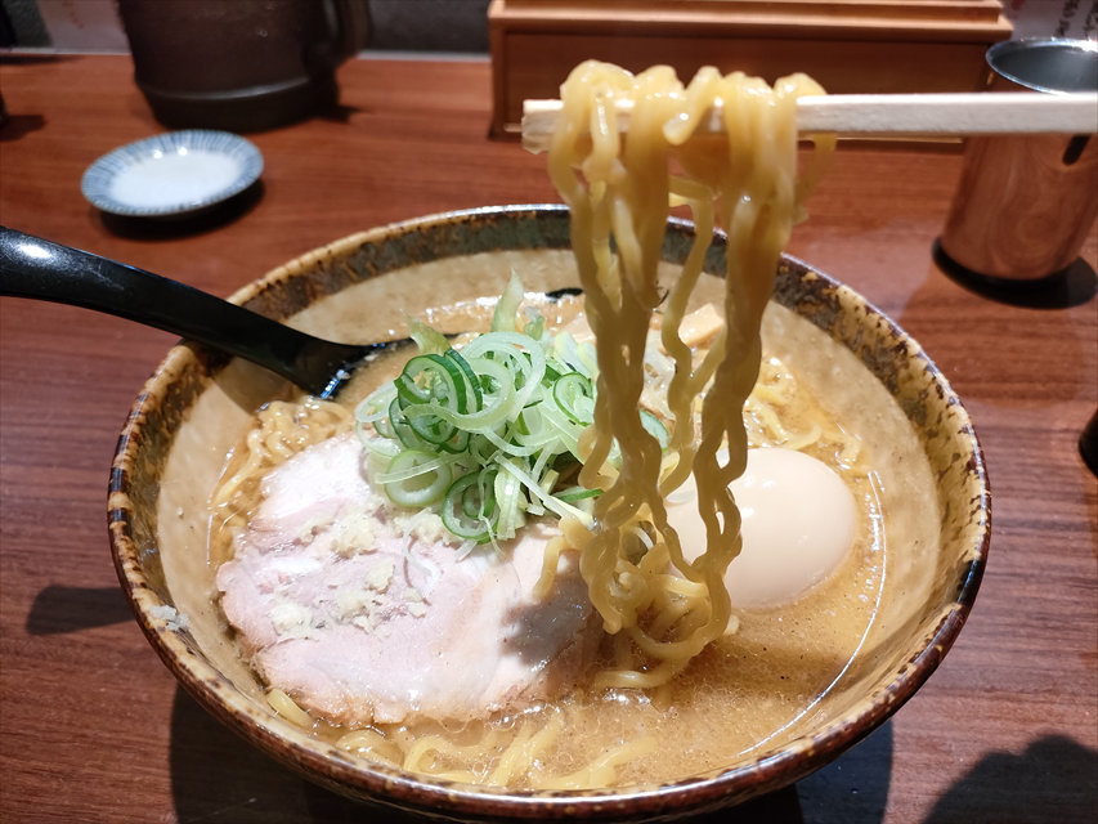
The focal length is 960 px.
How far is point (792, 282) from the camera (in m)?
0.27
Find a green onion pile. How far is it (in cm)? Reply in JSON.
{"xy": [484, 425], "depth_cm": 22.8}
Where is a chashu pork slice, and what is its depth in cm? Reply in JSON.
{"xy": [395, 603], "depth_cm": 22.5}
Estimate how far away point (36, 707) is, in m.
0.23
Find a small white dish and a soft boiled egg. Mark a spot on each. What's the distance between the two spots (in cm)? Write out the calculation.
Small white dish: at (173, 174), depth ≈ 40.9 cm
Soft boiled egg: at (776, 527), depth ≈ 23.4 cm
Difference in the image plane ≈ 25.2 cm
Depth difference = 40.9 - 23.4 = 17.5 cm
Total distance = √(difference in the image plane² + depth difference²) = √(25.2² + 17.5²) = 30.7 cm
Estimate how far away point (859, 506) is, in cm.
25.1
